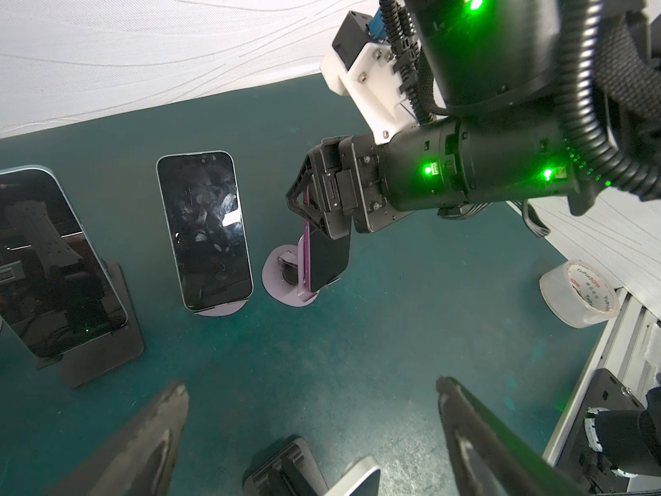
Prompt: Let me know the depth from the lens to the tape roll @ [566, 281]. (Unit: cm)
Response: about 43.9 cm

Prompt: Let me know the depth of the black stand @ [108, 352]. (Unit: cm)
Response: about 28.6 cm

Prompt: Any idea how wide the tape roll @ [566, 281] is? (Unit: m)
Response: about 0.105 m

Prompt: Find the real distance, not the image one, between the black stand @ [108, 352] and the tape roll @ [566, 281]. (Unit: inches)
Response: about 24.8 in

